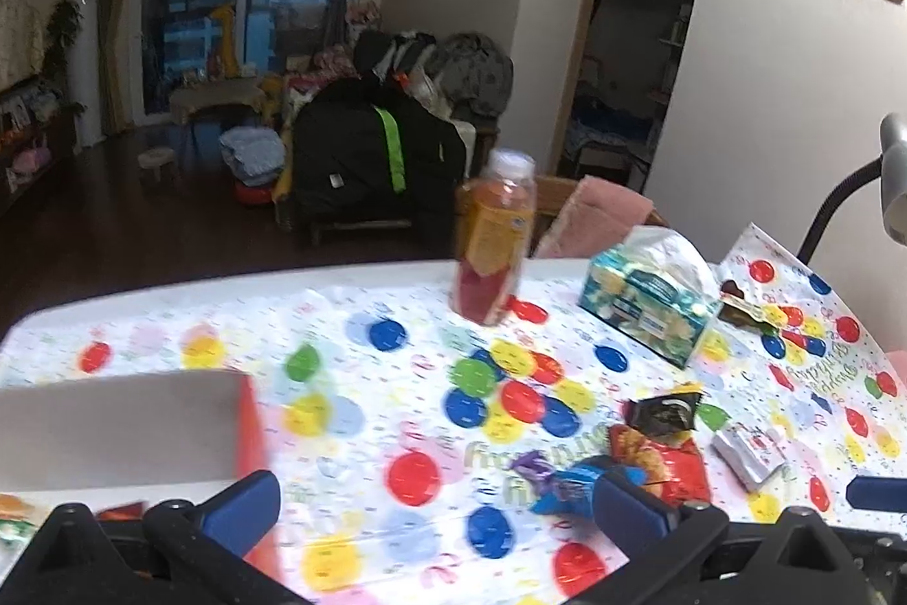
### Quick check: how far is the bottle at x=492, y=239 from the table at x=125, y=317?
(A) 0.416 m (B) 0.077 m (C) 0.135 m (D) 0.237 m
(A)

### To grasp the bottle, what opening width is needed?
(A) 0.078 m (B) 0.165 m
(A)

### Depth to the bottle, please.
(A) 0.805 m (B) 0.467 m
(B)

